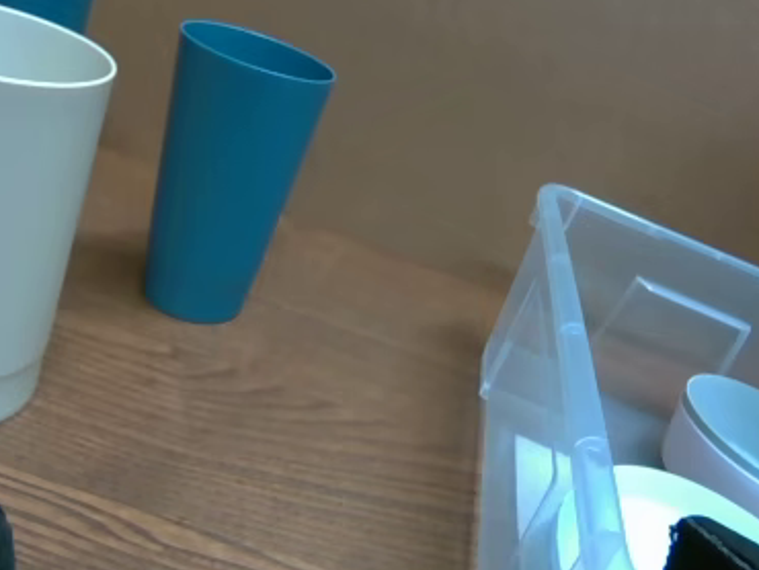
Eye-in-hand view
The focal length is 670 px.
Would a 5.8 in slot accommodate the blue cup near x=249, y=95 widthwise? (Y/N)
Y

